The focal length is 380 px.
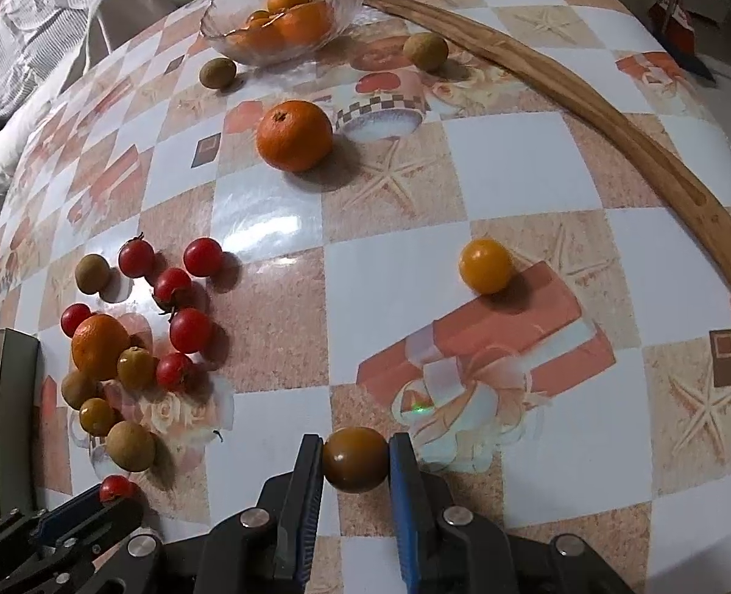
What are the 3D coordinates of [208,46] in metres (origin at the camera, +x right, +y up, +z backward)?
(-0.144, 0.247, -0.278)

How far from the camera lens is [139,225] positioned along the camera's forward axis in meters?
0.21

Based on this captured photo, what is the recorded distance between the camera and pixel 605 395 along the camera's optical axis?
0.396ft

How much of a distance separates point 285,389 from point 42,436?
22.3 centimetres

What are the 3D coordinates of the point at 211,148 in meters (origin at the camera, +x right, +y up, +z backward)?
(-0.098, 0.100, -0.217)

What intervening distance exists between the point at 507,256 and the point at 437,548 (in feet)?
0.34

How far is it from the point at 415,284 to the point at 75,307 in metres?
0.21

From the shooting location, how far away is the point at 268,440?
148 mm

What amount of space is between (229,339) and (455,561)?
0.462 feet

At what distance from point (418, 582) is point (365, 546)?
8.3 centimetres

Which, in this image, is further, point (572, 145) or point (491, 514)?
point (572, 145)

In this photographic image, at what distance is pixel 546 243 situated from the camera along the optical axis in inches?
5.74

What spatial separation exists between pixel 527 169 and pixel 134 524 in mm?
262

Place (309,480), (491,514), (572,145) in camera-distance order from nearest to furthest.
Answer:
(309,480)
(491,514)
(572,145)

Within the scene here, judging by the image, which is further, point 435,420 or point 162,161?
point 162,161

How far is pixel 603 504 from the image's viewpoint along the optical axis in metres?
0.11

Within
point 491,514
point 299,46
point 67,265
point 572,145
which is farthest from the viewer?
point 67,265

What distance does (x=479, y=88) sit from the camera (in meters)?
0.18

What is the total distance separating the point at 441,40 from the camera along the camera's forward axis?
174 mm

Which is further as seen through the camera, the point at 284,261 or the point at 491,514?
the point at 284,261

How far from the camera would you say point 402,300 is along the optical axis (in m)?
0.15

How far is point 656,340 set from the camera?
0.12m

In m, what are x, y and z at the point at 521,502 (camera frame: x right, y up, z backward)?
(0.060, -0.075, -0.117)
